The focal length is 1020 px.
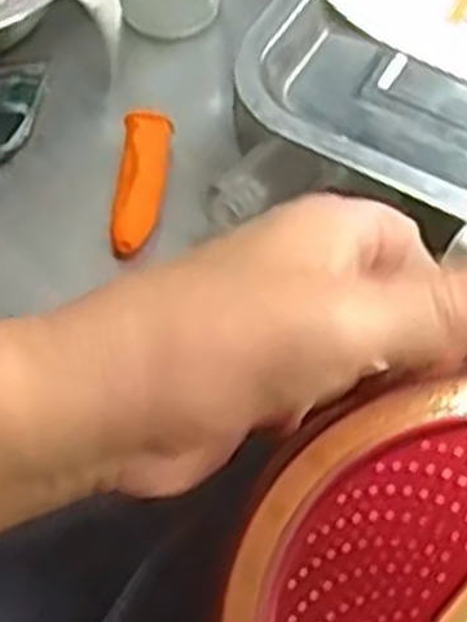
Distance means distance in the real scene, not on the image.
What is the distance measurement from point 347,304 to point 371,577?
0.215 feet

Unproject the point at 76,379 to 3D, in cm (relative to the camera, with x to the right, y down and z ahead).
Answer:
(-3.5, 1.5, 22.7)

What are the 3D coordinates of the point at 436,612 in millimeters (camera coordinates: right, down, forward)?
(47, 70, 236)

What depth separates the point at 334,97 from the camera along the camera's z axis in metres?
0.424

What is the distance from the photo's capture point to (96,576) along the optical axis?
320mm

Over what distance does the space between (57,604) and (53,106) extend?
0.831ft

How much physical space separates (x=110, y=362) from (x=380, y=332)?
0.061 meters

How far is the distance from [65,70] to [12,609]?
27.6 centimetres

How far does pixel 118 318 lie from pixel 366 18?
25.9cm

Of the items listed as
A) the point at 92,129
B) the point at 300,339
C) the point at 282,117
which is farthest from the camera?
the point at 92,129

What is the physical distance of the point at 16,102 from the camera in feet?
1.563

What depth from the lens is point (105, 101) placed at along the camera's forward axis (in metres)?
0.486

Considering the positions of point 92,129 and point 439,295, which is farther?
point 92,129

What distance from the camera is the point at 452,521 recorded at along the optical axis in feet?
0.790

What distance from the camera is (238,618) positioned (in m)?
0.241

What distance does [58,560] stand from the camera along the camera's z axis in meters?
0.315

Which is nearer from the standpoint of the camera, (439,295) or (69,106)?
(439,295)

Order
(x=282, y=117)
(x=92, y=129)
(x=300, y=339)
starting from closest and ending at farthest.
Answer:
(x=300, y=339) < (x=282, y=117) < (x=92, y=129)

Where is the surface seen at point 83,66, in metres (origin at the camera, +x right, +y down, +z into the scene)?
(-0.073, -0.117, 0.496)

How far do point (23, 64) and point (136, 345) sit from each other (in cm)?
30.5

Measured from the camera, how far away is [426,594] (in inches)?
9.35

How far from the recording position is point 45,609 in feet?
1.040
